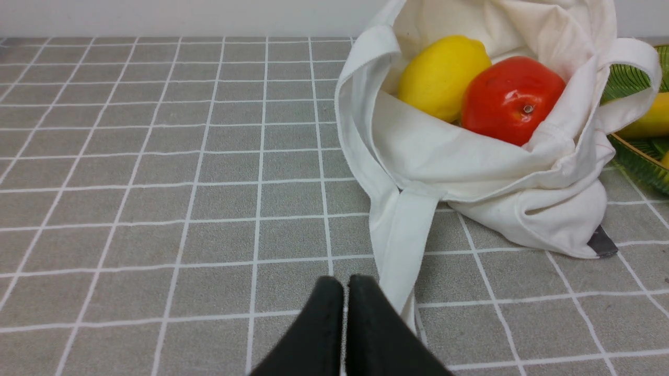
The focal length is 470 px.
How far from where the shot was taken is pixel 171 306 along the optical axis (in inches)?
10.75

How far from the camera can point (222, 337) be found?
0.259m

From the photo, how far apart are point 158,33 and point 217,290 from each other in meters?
0.374

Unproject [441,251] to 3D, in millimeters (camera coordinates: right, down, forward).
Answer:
(69, 38, 310)

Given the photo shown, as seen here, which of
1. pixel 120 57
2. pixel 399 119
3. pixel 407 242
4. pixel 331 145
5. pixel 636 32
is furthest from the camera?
pixel 636 32

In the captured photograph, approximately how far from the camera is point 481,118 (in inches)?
13.21

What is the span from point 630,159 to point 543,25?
123mm

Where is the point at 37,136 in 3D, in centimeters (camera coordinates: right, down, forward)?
(-24.5, -4.7, 38.9)

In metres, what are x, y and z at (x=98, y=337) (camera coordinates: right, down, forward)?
(-0.129, 0.078, 0.257)

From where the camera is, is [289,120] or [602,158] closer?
[602,158]

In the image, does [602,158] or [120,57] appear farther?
[120,57]

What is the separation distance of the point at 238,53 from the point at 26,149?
227mm

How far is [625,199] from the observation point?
0.350 metres

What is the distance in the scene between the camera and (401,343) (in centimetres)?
8.3

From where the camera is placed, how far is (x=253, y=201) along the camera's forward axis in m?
0.339

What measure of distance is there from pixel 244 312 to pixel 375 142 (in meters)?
0.157

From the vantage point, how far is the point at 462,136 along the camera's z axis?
319 millimetres

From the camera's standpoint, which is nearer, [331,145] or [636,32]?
[331,145]

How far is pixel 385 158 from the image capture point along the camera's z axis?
35.1 centimetres

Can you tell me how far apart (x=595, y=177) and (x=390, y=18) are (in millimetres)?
181

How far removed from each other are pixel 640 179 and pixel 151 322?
0.363 metres

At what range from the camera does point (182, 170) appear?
36.2 centimetres

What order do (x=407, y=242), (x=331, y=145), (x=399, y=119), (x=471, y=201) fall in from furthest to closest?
(x=331, y=145)
(x=399, y=119)
(x=471, y=201)
(x=407, y=242)
